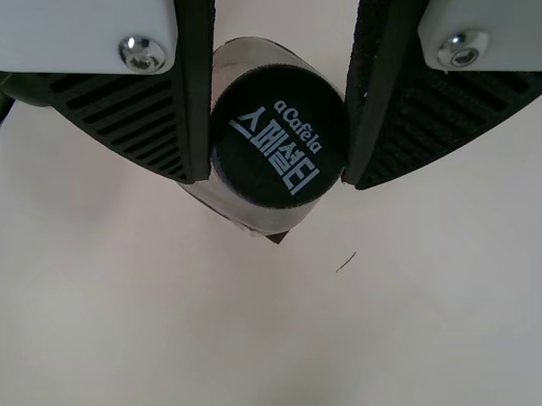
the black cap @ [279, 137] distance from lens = 112 mm
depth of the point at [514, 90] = 85 mm
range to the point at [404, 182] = 336 mm
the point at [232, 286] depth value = 335 mm
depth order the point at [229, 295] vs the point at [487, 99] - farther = the point at [229, 295]
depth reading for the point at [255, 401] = 360 mm
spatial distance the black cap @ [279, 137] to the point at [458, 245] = 293 mm
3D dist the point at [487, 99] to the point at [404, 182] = 256 mm
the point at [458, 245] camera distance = 354 mm
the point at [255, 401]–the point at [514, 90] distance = 347 mm
